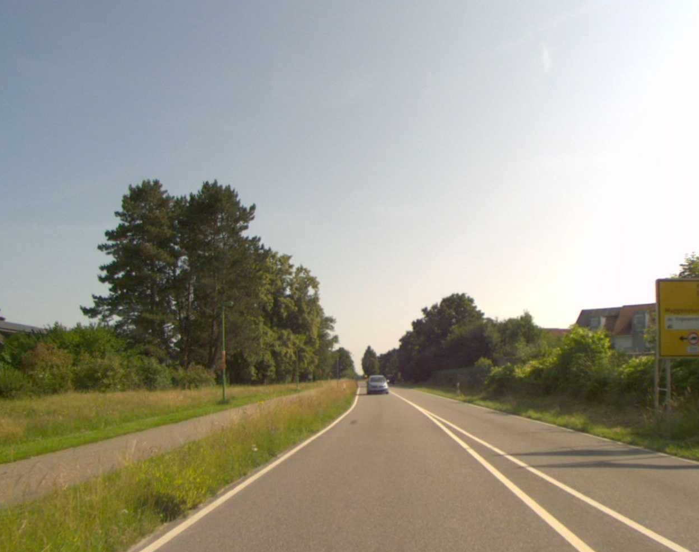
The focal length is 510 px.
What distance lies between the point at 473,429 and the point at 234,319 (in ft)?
113

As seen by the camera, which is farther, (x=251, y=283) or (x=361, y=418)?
(x=251, y=283)

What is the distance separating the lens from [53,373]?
32.3 metres

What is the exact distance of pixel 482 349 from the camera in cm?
6224

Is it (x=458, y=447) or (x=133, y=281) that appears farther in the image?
(x=133, y=281)

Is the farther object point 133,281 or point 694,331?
point 133,281

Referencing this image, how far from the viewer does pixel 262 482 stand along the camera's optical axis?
7951mm

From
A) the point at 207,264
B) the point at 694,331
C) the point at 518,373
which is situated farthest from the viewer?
the point at 207,264

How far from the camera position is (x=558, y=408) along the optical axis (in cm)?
1928

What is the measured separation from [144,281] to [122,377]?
1687 cm

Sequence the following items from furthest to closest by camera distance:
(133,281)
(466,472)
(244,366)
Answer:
(244,366)
(133,281)
(466,472)

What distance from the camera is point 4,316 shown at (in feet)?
271

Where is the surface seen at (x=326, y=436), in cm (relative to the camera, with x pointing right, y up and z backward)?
(-62, -439, -1358)

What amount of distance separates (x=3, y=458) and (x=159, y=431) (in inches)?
216

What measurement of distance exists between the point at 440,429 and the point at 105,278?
3819cm

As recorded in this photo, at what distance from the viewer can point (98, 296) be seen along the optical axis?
1765 inches

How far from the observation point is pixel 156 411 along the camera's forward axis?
736 inches

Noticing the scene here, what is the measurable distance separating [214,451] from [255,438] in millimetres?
1476

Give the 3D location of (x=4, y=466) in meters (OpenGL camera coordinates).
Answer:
(-6.06, -3.37, -9.03)

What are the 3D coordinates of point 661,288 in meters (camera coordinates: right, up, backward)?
(6.83, -0.27, -10.88)

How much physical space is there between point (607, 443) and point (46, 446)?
12.8m

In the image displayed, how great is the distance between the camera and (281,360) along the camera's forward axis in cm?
6892

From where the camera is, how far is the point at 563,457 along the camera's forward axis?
9.53 meters
